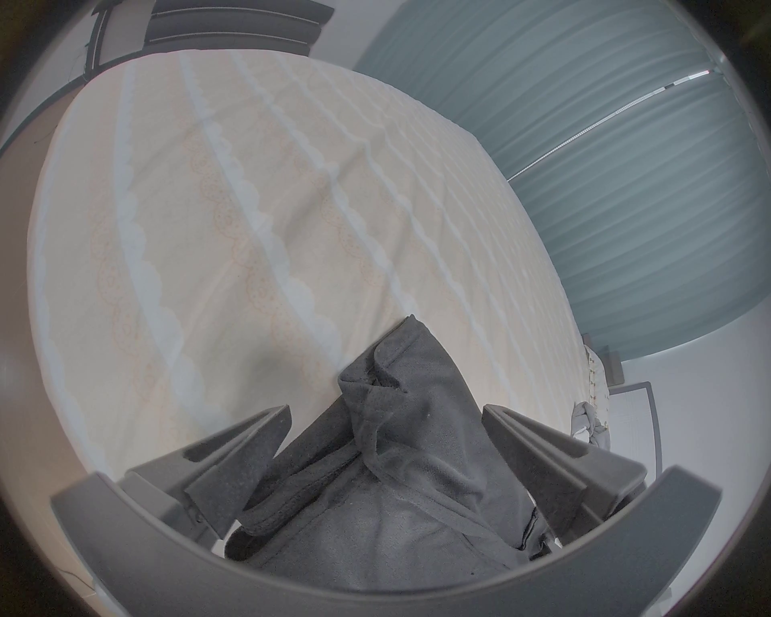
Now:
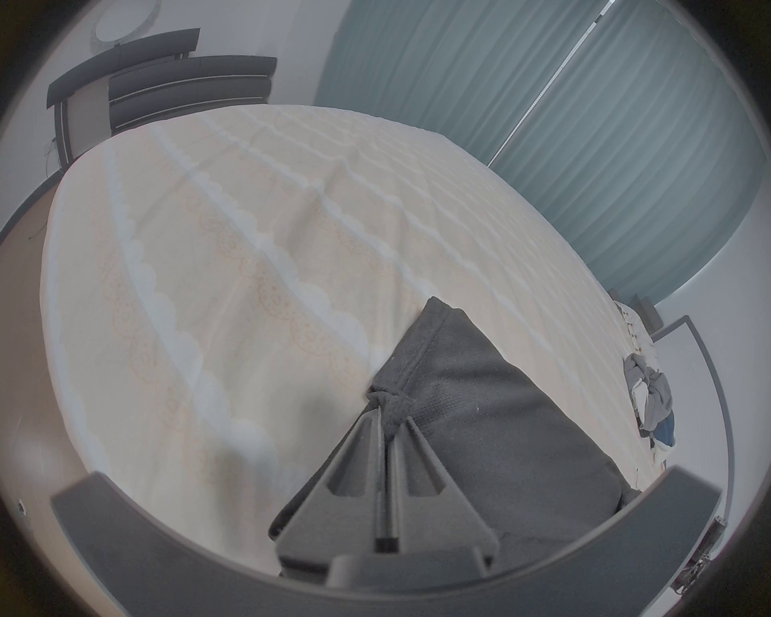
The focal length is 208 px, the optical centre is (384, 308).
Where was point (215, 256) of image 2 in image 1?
[209, 231]
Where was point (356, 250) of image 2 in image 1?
[352, 252]
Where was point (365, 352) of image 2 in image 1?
[336, 360]
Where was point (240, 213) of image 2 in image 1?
[244, 184]
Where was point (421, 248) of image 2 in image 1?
[415, 261]
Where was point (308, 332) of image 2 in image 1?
[287, 331]
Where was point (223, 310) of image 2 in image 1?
[209, 294]
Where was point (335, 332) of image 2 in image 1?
[313, 335]
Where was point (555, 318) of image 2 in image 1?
[521, 354]
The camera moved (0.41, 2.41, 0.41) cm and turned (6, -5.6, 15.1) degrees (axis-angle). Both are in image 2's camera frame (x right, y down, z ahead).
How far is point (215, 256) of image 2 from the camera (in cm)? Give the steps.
Match in image 1: (209, 231)
Lens distortion: too large to triangulate
Estimated depth ~ 10.3 cm
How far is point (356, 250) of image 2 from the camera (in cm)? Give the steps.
Match in image 1: (352, 252)
Lens distortion: small
Corrected for the turn = (352, 252) rotated by (-6, 5.6, -15.1) degrees = (363, 282)
Parallax in y = 282 - 250 = 32 px
Pixels from centre = 282 - 308 = -26 px
Depth = (focal length * move down - pixels from centre * move ahead) / parallax = (208 * 2.41 - (-26) * 0.41) / 32 = (501.28 - (-10.66)) / 32 = 511.94 / 32 = 16.0 cm
